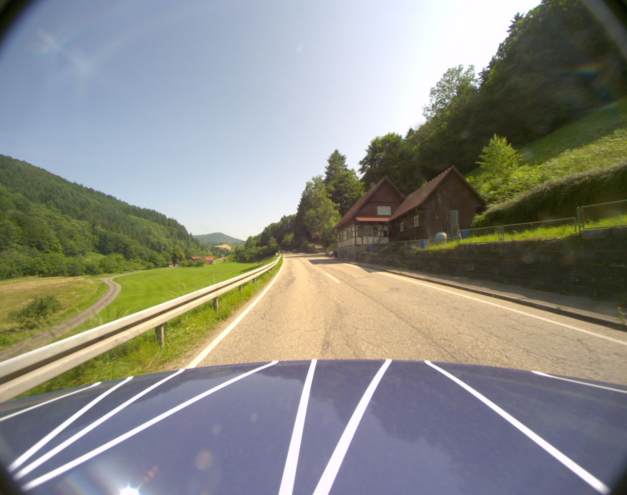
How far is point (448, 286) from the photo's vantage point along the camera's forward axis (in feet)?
27.7

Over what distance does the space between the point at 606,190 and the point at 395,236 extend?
16090 millimetres

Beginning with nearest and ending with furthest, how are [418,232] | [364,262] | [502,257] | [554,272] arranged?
[554,272], [502,257], [418,232], [364,262]

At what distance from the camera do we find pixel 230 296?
713 centimetres

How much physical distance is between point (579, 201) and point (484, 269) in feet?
15.1

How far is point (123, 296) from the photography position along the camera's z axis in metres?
52.9

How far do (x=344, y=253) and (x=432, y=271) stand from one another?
1641 cm

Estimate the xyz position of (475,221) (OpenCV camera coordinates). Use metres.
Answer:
(9.96, -1.78, 13.65)

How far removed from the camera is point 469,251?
9200mm

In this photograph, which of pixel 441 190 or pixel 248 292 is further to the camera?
pixel 441 190

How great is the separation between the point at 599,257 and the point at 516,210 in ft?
23.7

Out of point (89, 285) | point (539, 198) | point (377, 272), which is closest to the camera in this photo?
point (539, 198)

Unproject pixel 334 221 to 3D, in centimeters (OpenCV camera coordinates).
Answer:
(558, -796, 6113)

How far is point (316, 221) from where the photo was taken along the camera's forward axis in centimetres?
6359

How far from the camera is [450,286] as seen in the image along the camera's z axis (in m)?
8.38

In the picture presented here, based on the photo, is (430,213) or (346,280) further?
(430,213)

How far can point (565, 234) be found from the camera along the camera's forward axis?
21.2 feet

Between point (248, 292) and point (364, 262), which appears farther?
point (364, 262)

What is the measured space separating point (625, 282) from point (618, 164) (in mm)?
5707

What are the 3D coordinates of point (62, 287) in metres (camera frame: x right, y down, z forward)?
(-74.62, 11.21, 65.06)

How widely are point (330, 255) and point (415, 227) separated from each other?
23.5 metres

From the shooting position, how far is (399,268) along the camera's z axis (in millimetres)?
14264

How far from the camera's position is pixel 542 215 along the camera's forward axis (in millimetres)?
10565
